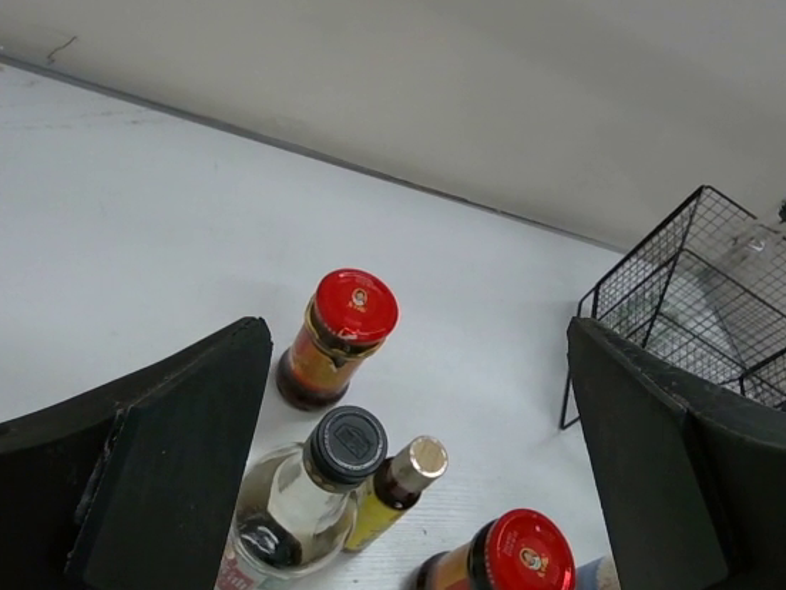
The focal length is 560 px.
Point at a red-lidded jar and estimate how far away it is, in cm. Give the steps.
Pixel: (352, 309)
Opposite edges: (304, 319), (361, 361)
Span in the image = sqrt((361 - 304)^2 + (361 - 319)^2) = 71 px
Real span: about 5.5 cm
Distance from the camera = focal length * real span / span in the image = 560 * 5.5 / 71 = 43.4 cm
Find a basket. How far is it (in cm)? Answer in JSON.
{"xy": [753, 329], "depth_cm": 94.7}
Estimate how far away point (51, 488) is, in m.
0.061
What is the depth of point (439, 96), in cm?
69.5
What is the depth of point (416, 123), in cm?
72.3
